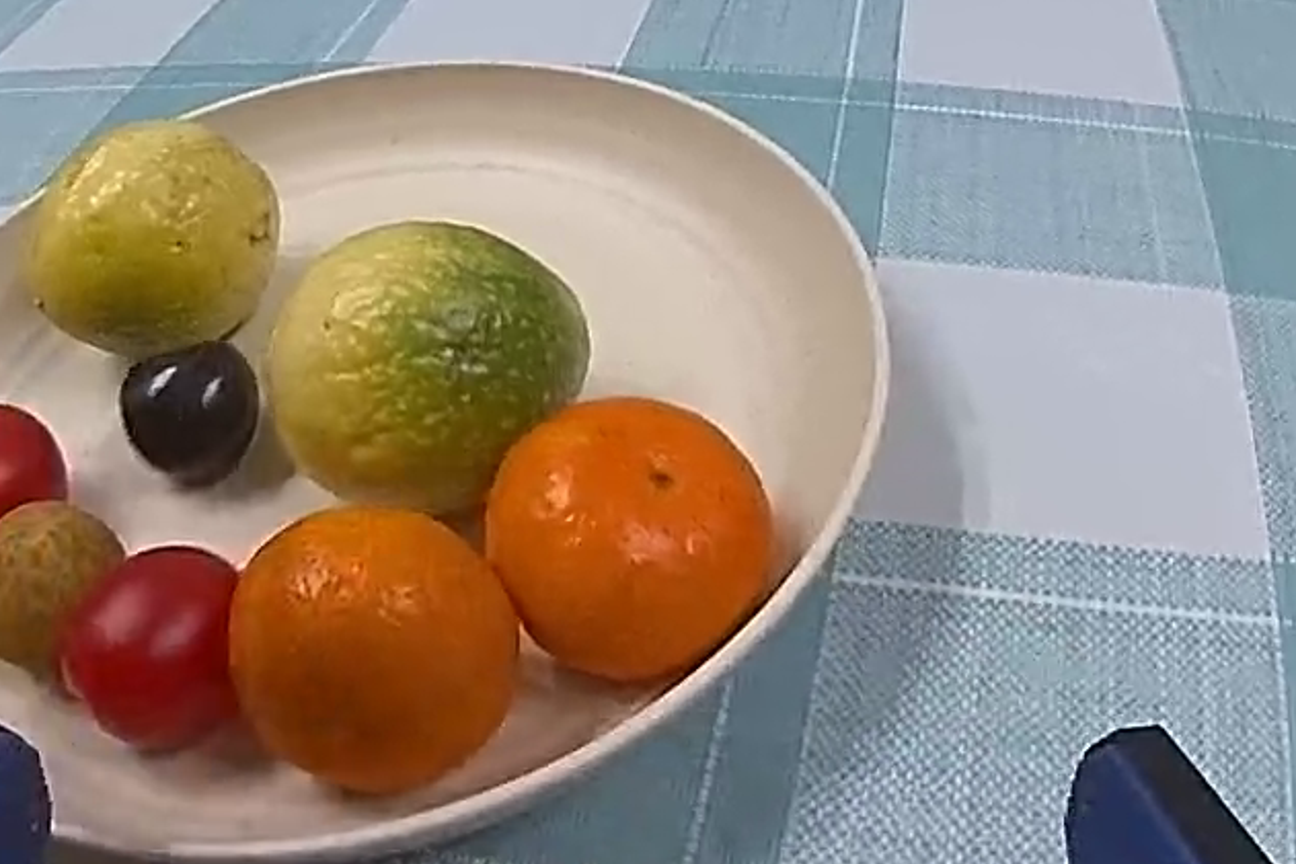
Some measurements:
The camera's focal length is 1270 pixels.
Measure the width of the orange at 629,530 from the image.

39 mm

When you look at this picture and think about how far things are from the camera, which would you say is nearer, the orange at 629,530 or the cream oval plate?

the orange

